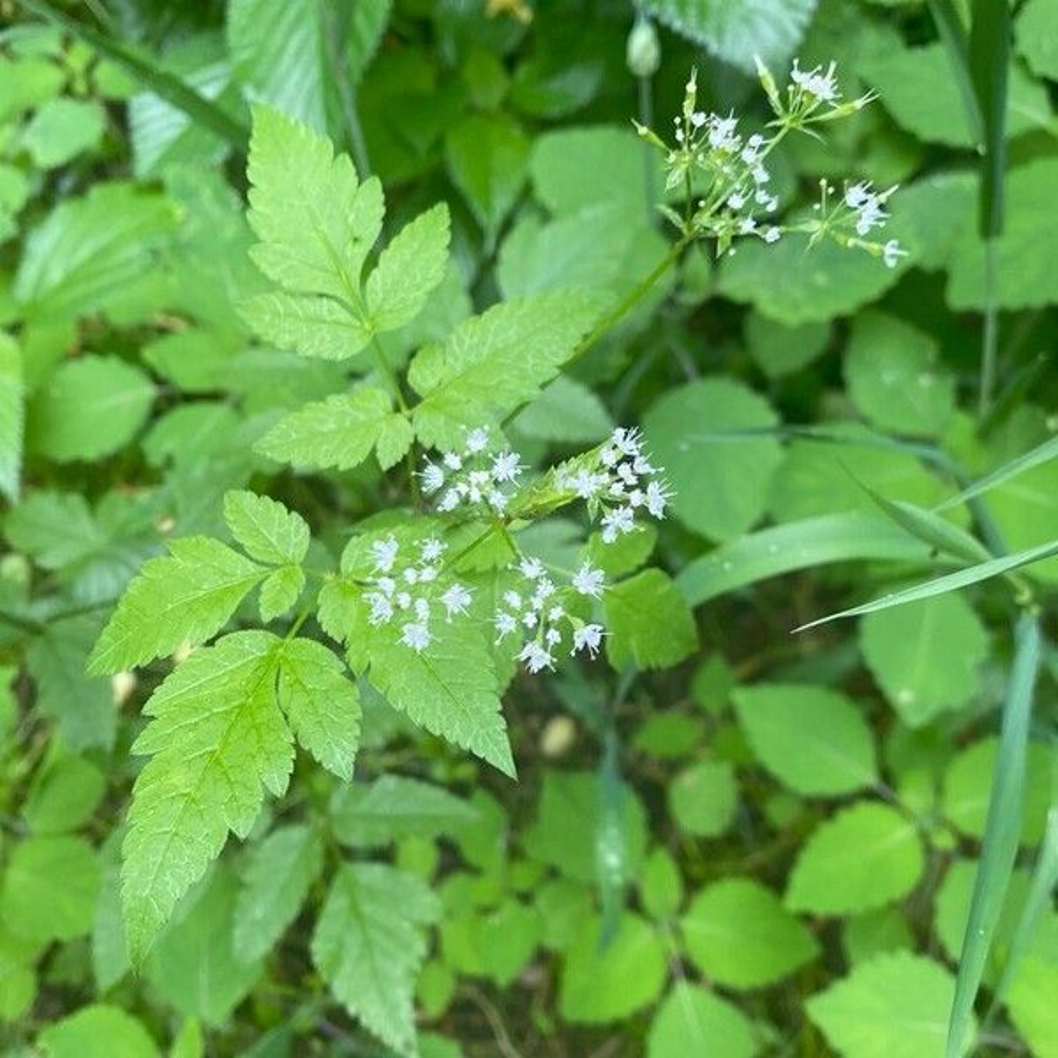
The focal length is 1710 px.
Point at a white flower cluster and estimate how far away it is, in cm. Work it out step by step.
Pixel: (411, 591)
Endpoints: (383, 538), (432, 639)
Size in the image = √((432 − 383)² + (639 − 538)²) = 112 px
Real size ≈ 1.6 cm
Depth = focal length × real size / size in the image = 1710 × 1.6 / 112 = 24.4 cm
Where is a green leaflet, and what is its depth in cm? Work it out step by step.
Pixel: (200, 773)
Endpoints: (133, 956), (260, 632)
Size in the image = √((260 − 133)² + (956 − 632)²) = 348 px
Real size ≈ 4.9 cm
Depth = focal length × real size / size in the image = 1710 × 4.9 / 348 = 24.1 cm
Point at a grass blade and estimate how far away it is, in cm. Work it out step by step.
Pixel: (998, 834)
Endpoints: (956, 1057), (1034, 619)
Size in the image = √((1034 − 956)² + (1057 − 619)²) = 445 px
Real size ≈ 7.7 cm
Depth = focal length × real size / size in the image = 1710 × 7.7 / 445 = 29.6 cm
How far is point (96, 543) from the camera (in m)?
0.393
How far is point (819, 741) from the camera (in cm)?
39.6
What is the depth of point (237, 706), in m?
0.248
